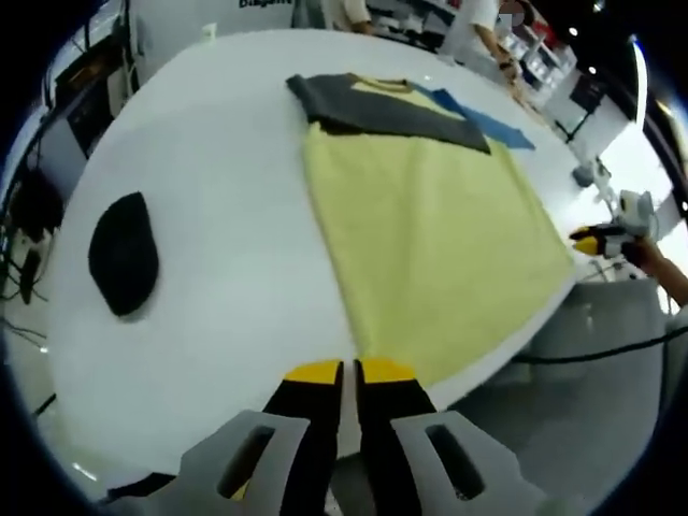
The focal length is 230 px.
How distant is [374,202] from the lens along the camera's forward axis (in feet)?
0.623

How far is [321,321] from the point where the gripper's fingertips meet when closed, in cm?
2.7

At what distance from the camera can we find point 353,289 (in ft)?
0.511

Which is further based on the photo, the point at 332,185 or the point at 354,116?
the point at 354,116

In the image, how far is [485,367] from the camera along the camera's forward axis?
153 millimetres

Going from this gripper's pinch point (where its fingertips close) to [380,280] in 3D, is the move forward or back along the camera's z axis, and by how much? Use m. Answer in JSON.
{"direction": "forward", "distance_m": 0.038}

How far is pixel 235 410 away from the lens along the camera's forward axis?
0.107m

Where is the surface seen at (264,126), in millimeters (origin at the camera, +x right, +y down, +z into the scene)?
(-94, -149, 211)

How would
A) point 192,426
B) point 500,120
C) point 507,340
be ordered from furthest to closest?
point 500,120 > point 507,340 > point 192,426

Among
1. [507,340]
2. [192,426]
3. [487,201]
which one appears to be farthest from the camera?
[487,201]

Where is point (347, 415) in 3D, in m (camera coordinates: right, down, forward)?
(-0.001, 0.098, 0.122)

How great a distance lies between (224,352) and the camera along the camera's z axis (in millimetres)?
121

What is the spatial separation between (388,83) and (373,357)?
17.13 inches

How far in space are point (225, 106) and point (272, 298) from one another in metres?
0.266

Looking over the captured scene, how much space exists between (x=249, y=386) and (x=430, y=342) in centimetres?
12.6

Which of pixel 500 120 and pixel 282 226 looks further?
pixel 500 120

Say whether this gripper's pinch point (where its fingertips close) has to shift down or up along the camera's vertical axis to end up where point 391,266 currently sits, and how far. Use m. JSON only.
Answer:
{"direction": "up", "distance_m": 0.046}

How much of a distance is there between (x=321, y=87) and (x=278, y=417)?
0.369 metres

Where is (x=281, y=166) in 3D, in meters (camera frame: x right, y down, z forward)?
(-0.063, -0.086, 0.189)

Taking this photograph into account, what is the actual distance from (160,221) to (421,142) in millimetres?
294

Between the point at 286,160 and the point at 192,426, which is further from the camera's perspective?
the point at 286,160

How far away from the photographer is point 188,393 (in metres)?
0.102

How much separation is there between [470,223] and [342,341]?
0.563ft

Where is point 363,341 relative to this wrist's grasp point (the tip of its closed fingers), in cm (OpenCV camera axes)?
(1.1, 0.2, 1.7)

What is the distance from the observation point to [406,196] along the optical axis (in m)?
0.202

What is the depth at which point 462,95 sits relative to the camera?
1.488 feet

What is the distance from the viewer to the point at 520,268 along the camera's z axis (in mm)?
207
